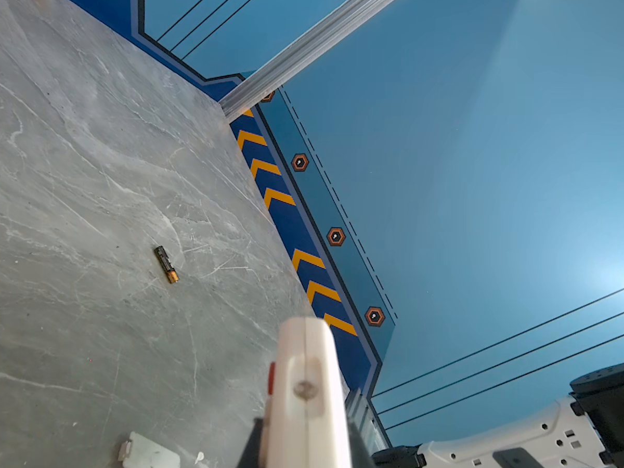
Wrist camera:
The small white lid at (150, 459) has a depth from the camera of 27.9 cm.
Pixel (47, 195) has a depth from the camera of 31.4 cm.
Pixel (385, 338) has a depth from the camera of 80.9 cm.
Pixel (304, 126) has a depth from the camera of 87.8 cm.
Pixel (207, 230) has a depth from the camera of 53.6 cm.
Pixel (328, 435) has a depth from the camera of 6.6 cm.
